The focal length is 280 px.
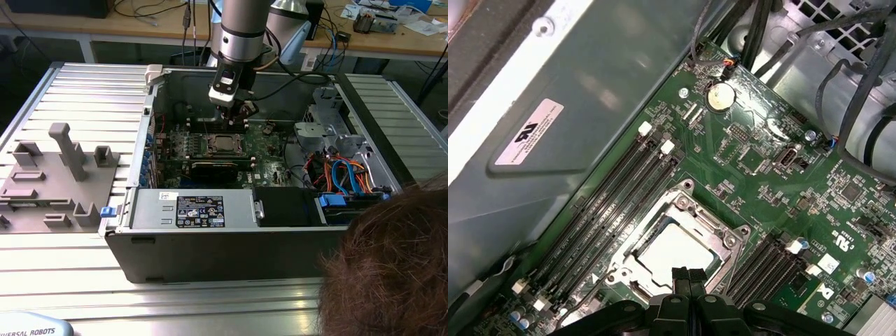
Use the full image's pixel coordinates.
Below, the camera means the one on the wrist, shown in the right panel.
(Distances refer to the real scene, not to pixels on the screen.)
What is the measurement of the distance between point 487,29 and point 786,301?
22.6 centimetres

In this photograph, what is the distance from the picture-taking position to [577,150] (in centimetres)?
15.9

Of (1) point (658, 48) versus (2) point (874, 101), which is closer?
(1) point (658, 48)

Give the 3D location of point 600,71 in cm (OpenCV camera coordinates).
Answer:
(-3.0, -4.2, 11.6)

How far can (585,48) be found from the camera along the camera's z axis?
0.094 meters

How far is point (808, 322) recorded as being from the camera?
0.299ft

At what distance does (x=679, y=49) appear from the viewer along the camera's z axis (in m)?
0.195

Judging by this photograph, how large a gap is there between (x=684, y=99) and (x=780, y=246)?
0.129m

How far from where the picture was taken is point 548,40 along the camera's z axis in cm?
6.3

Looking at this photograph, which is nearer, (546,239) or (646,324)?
(646,324)

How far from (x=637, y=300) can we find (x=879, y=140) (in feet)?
0.747

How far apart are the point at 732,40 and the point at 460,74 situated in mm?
205

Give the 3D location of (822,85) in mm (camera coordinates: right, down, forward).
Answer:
(115, -66, 209)

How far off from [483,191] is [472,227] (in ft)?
0.084

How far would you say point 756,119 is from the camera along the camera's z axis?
209 millimetres

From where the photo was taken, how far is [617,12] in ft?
0.313

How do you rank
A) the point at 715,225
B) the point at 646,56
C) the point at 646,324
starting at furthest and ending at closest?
1. the point at 715,225
2. the point at 646,56
3. the point at 646,324

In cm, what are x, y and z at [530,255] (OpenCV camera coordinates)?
(-11.0, 6.5, 21.5)

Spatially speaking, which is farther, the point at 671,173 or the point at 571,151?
the point at 671,173

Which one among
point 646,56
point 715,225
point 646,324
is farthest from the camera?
point 715,225

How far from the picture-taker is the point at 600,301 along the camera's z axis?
0.212m

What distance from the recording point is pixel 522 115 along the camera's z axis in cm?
8.9
